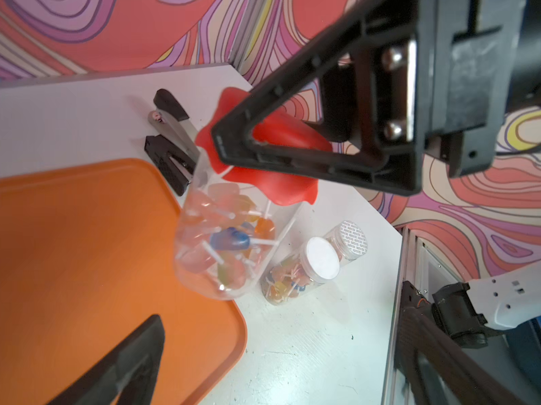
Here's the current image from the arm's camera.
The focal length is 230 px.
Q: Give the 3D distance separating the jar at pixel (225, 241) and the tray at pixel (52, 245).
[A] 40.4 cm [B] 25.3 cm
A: [B]
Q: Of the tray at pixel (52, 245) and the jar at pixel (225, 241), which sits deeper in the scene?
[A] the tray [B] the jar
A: [A]
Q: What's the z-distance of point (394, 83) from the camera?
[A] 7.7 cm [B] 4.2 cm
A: [A]
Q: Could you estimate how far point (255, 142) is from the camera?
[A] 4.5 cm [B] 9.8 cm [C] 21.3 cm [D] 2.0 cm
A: [B]
